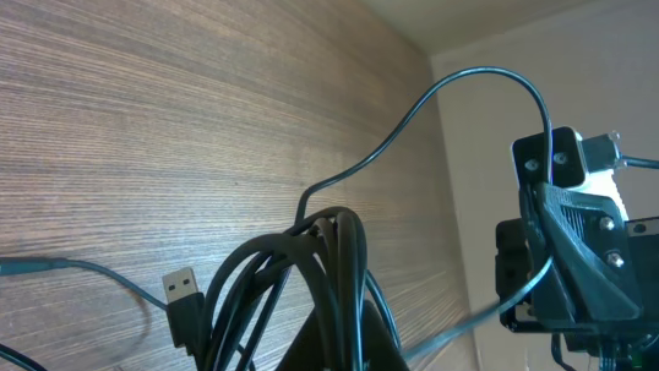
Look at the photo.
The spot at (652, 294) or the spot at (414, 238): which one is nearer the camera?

The spot at (652, 294).

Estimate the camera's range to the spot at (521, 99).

About 0.875 metres.

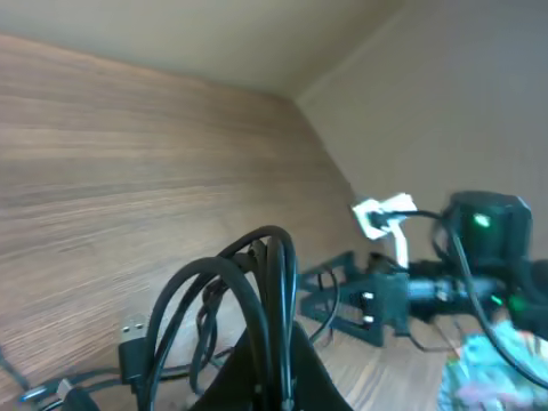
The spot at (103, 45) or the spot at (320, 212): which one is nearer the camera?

The spot at (103, 45).

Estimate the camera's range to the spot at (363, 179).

About 1.033 metres.

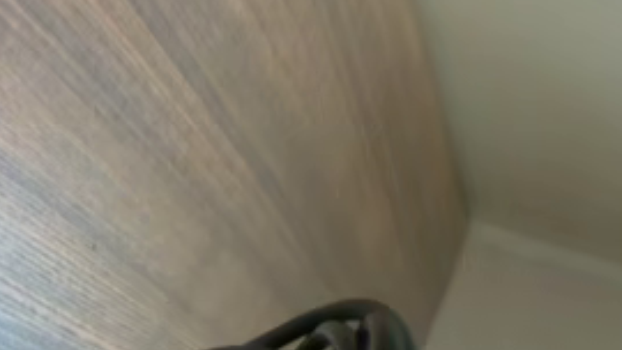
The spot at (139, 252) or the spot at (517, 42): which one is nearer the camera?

The spot at (139, 252).

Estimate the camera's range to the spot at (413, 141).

About 0.755 metres.

